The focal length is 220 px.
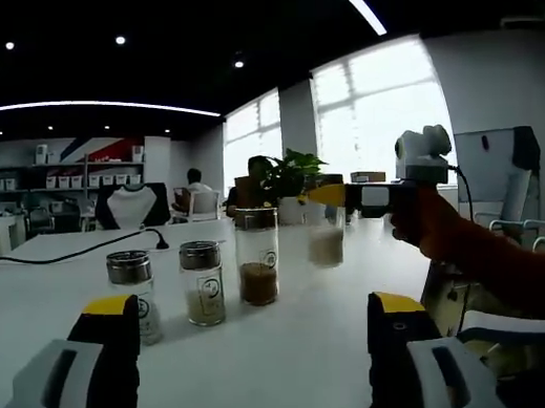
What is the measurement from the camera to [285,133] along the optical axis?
10.341 ft

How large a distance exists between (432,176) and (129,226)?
50.51 inches

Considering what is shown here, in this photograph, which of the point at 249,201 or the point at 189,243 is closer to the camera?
the point at 189,243

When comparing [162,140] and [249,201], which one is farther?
[162,140]

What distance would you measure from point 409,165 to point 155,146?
5.52m

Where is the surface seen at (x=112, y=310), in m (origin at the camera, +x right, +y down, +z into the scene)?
(-0.073, 0.051, 0.074)

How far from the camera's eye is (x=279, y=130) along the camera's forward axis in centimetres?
325.8

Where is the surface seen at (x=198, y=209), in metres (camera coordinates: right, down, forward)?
(-0.913, 0.067, 2.642)

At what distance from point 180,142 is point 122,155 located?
155.2 centimetres

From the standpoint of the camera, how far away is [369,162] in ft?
7.63

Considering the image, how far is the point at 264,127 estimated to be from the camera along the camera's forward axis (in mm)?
3569

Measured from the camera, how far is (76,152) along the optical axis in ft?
11.34

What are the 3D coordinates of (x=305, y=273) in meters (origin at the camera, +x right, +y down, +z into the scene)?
(0.059, 0.122, 0.375)

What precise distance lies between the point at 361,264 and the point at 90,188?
510.9 cm

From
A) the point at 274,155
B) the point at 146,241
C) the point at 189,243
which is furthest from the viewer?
the point at 274,155

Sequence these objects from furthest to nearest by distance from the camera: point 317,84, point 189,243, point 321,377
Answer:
point 317,84, point 189,243, point 321,377

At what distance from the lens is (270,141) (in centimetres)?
346.6

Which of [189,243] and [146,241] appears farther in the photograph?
[146,241]

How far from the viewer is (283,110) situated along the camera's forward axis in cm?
316.2

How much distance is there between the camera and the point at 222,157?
4.44m

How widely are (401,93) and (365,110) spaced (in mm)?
505

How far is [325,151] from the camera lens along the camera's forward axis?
275.2cm

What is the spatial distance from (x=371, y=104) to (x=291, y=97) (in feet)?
4.15
